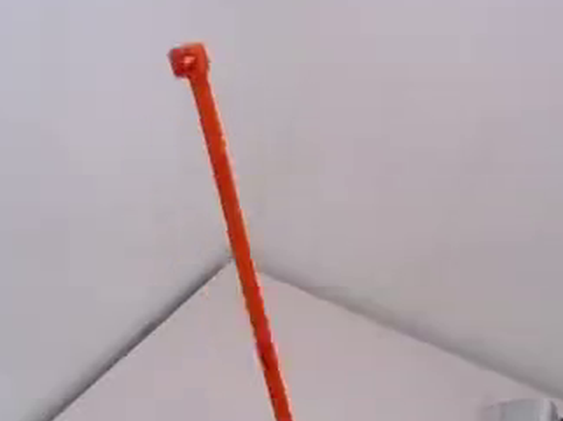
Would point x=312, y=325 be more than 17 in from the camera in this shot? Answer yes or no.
Yes.
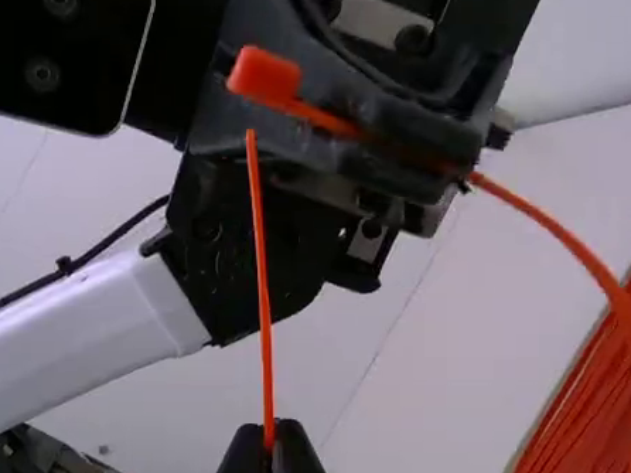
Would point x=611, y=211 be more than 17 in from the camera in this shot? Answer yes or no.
Yes.
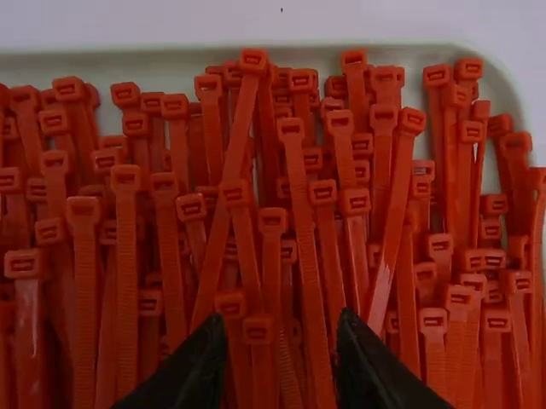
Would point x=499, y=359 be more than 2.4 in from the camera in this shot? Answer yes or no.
Yes.
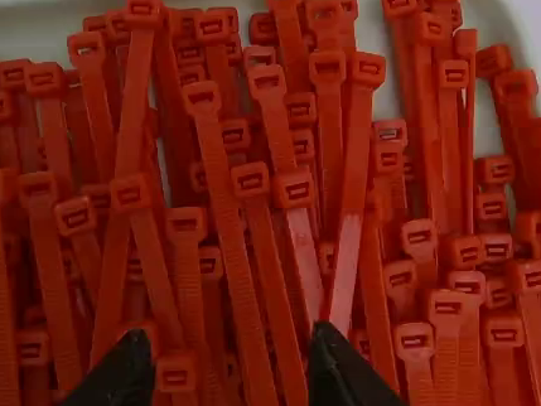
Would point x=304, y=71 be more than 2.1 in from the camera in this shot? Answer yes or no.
Yes.
